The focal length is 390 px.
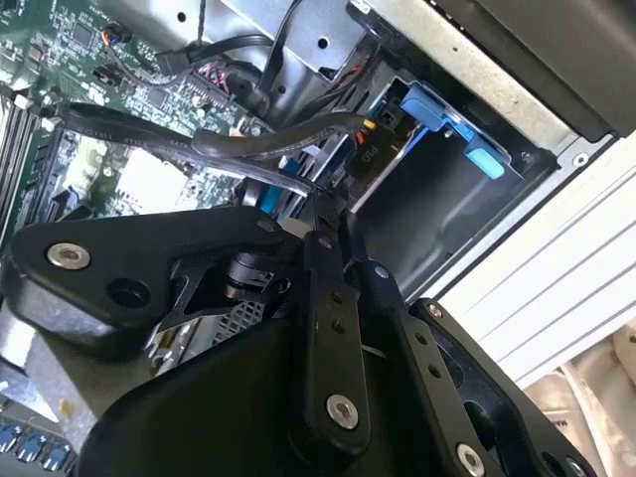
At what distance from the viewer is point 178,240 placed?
0.285ft

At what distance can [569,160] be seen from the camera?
0.457 ft

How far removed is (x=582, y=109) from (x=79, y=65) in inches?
11.98

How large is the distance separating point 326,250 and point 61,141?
28.8 cm

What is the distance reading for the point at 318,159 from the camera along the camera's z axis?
0.642 ft

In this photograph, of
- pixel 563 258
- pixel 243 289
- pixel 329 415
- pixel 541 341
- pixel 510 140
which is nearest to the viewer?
pixel 329 415

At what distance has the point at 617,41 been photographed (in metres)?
0.12

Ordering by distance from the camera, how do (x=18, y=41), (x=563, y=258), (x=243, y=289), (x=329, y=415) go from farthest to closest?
(x=563, y=258)
(x=18, y=41)
(x=243, y=289)
(x=329, y=415)

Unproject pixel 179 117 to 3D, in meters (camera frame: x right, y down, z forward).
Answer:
(-0.101, -0.089, 0.289)

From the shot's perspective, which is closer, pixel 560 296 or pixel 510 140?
pixel 510 140

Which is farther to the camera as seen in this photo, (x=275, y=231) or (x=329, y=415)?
(x=275, y=231)

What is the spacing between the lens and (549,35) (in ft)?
0.39

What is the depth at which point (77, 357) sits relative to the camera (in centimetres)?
6.4

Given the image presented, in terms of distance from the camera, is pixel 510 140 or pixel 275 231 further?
pixel 510 140

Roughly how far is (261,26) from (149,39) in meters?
0.13

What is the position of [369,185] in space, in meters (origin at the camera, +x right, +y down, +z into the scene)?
(0.022, -0.022, 0.168)

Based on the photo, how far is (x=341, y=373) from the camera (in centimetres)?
7.2

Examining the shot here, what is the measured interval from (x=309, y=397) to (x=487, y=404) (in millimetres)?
53

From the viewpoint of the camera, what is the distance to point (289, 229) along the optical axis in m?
0.12

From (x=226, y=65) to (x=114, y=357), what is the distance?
24.0 cm

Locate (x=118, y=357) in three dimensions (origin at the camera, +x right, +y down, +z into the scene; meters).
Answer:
(-0.034, 0.020, 0.067)

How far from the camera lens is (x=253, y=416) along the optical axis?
64 millimetres

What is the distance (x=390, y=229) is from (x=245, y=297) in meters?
0.15
